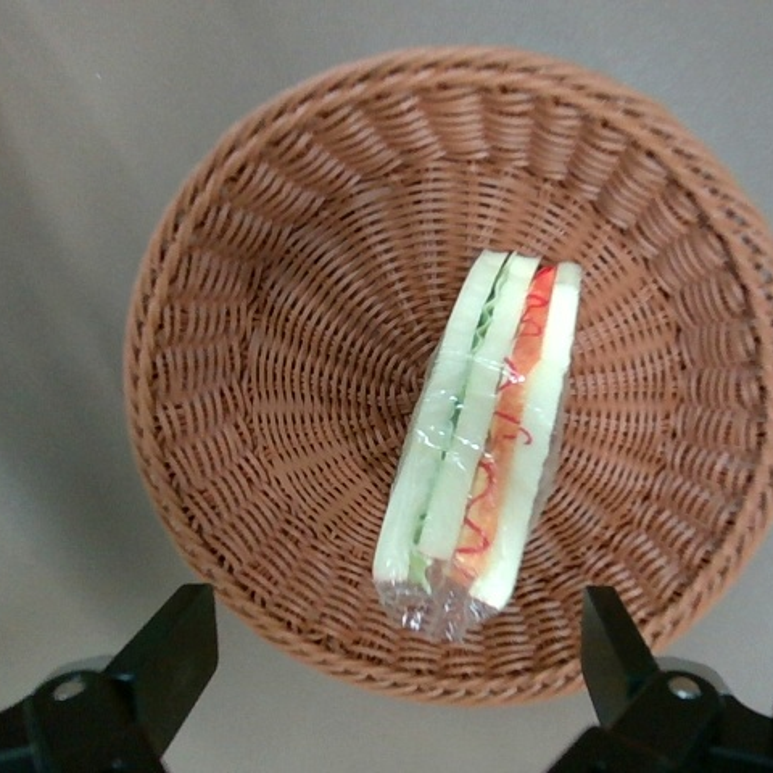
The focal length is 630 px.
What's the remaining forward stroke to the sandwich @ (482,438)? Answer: 2.7 inches
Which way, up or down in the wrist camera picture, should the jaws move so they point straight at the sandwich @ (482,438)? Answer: Up
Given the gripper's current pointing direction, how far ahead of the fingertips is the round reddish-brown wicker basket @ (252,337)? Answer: 6.5 inches
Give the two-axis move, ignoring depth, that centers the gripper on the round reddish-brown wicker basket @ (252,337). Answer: Left by 3.4 inches / up by 2.2 inches
